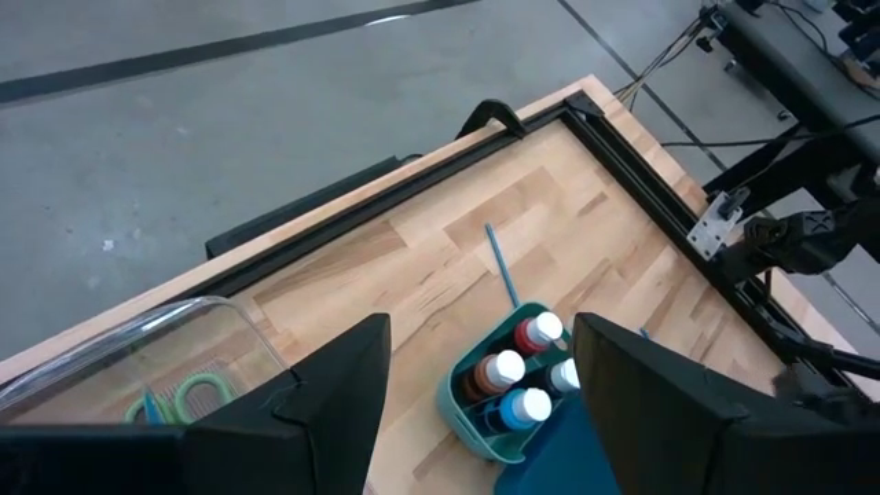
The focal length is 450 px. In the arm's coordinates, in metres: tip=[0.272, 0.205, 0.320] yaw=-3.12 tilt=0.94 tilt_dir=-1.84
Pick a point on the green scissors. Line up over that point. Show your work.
Green scissors: pixel (172, 410)
Spot straight below the gripper: (312, 458)
Gap right in the picture ≈ -0.115 m
Gap up in the picture ≈ 0.028 m
Picture right, in the arm's axes = (cos(yaw), sin(yaw)) = (cos(-3.12), sin(-3.12)) = (-1.000, -0.022)
Picture up, in the arm's axes = (-sin(yaw), cos(yaw)) = (0.022, -1.000)
Move = gap right * picture right + gap up * picture up = -0.115 * (-1.000, -0.022) + 0.028 * (0.022, -1.000) = (0.116, -0.025) m
Target = tip + move = (0.272, 0.205) + (0.116, -0.025) = (0.388, 0.180) m
Distance to move = sqrt(0.116^2 + (-0.025)^2) = 0.119 m
Already lined up (within 0.02 m)? 0.119 >= 0.02, so no
